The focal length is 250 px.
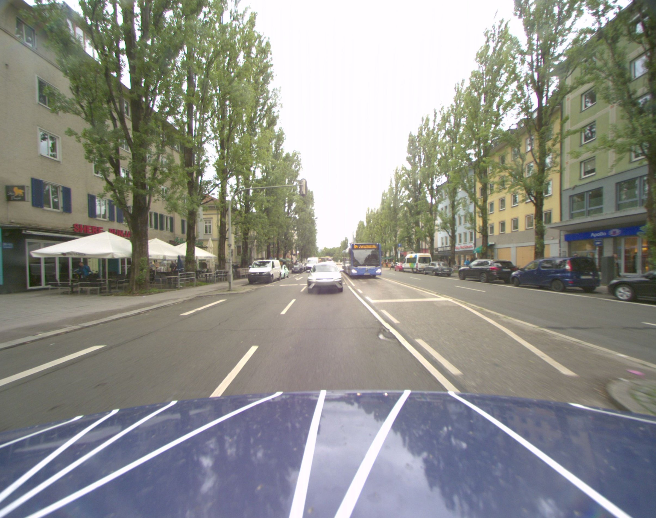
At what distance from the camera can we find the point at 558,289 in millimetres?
12084

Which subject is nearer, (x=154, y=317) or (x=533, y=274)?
(x=154, y=317)

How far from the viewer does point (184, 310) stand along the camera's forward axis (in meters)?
9.30

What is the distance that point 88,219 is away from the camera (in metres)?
17.1

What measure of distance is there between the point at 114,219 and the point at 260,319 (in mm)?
19366

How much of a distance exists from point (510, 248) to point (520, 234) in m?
2.19

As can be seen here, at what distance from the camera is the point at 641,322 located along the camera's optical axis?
256 inches

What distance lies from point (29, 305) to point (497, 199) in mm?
43086

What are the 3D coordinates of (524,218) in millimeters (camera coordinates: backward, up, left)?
(-28769, 4517, -22280)

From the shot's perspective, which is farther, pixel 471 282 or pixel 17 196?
pixel 471 282

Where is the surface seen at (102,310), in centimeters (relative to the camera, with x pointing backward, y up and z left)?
(-930, -195, 861)

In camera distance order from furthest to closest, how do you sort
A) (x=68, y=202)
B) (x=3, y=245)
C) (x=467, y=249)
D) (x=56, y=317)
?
(x=467, y=249), (x=68, y=202), (x=3, y=245), (x=56, y=317)

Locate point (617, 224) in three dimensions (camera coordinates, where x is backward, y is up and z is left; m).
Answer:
(-19.06, 2.55, -21.62)

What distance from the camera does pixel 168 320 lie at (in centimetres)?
762

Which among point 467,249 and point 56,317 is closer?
point 56,317

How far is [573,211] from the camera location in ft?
75.6

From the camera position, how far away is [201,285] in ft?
59.3

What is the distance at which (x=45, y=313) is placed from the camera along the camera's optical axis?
8.66m

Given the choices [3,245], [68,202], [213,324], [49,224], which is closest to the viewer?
[213,324]

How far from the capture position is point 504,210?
105 feet

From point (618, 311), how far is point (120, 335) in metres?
14.6

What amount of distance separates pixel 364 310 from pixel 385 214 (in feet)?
207

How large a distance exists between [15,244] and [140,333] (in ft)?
45.2
